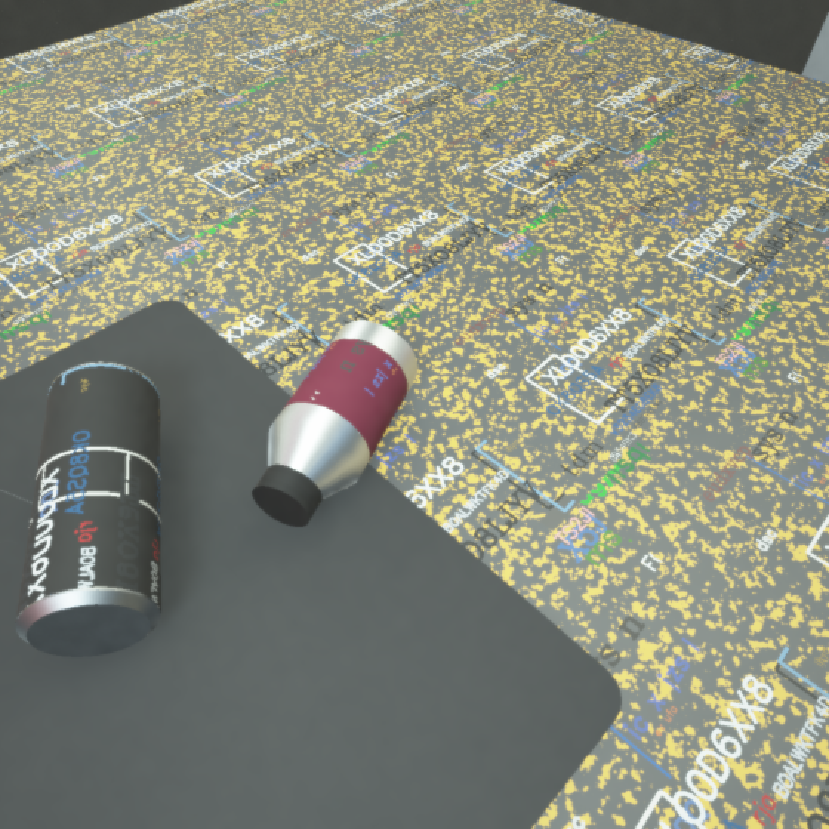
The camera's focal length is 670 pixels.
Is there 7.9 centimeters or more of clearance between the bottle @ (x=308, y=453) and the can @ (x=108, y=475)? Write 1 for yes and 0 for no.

0

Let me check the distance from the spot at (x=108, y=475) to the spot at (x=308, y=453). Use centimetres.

8.6

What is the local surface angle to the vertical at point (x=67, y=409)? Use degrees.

73

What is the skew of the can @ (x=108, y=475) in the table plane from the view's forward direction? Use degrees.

15

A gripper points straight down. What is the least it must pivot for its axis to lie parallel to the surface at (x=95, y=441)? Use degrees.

76

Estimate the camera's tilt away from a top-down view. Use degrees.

41

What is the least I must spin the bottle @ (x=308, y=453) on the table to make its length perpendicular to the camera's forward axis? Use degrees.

68

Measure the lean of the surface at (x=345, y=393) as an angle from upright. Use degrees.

73

